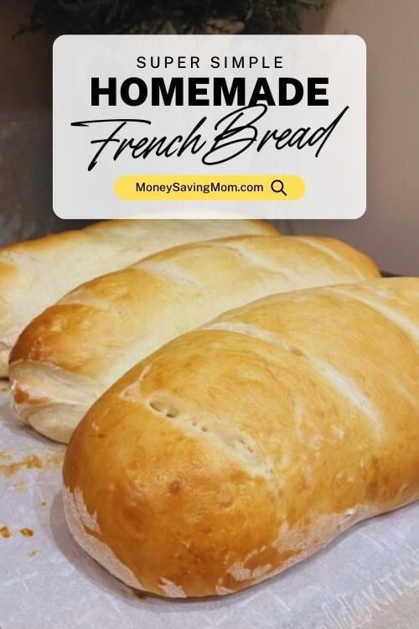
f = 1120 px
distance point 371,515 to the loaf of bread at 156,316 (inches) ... 8.1
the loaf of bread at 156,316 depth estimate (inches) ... 31.0
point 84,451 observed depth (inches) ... 26.0
